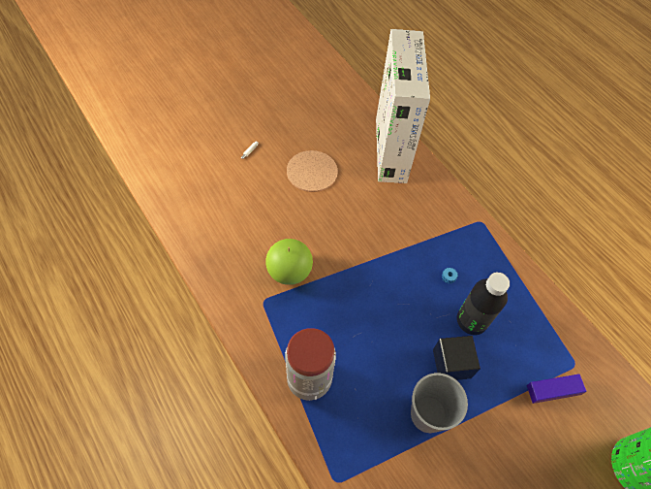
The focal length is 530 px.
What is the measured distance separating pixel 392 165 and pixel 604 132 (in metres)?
1.680

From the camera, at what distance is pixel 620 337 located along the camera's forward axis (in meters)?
1.709

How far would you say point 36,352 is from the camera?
1630mm

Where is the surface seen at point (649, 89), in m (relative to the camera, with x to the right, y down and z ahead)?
(1.492, -0.713, 2.339)

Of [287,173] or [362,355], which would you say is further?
[287,173]

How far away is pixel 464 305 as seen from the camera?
0.804 metres

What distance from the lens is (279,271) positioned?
819 millimetres

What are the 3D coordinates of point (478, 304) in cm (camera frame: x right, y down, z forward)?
(22.1, 8.6, 75.4)

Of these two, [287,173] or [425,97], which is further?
[287,173]

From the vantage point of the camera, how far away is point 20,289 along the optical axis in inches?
68.13

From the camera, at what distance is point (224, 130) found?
3.374 feet

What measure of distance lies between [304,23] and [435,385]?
2.806 ft

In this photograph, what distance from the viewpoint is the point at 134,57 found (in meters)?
1.118

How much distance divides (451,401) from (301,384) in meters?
0.216

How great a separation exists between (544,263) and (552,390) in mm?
1175

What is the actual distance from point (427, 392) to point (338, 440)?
14.3cm

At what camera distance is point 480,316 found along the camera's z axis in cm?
77.2

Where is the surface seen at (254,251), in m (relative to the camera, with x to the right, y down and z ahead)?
(-0.117, 0.012, 0.896)

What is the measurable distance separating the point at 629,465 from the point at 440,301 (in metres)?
0.348

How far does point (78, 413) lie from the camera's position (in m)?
1.544
